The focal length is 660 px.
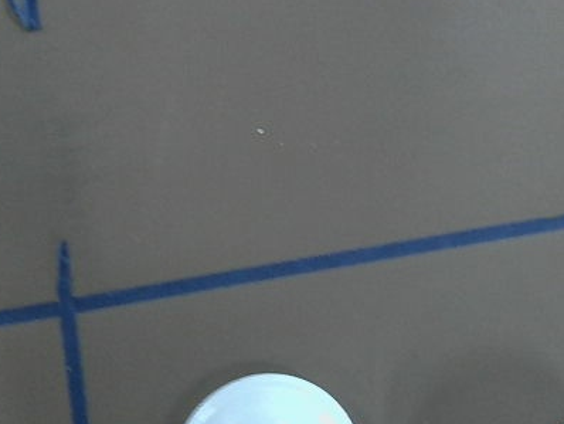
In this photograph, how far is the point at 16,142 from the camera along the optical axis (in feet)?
1.35

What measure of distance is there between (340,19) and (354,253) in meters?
0.15

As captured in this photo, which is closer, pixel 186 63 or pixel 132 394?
pixel 132 394

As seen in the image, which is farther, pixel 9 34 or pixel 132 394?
pixel 9 34

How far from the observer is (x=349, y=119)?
16.40 inches

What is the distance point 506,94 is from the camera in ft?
1.38

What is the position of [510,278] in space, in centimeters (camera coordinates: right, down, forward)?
(14.3, 4.2, 40.4)

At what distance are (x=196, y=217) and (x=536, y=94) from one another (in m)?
0.23

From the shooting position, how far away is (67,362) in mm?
391

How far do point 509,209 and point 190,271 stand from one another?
0.665 ft

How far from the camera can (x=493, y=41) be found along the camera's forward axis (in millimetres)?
427

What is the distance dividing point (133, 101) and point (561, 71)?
275mm

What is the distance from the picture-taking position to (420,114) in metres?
0.42

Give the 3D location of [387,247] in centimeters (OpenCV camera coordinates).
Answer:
(6.5, 2.2, 40.5)

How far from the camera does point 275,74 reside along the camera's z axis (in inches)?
16.53

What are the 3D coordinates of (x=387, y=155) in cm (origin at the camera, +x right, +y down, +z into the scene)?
(6.7, -3.6, 41.4)

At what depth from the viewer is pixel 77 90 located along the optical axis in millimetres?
416

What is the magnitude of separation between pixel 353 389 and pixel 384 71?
0.20m

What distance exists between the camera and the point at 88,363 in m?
0.39

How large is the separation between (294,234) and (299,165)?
1.72 inches
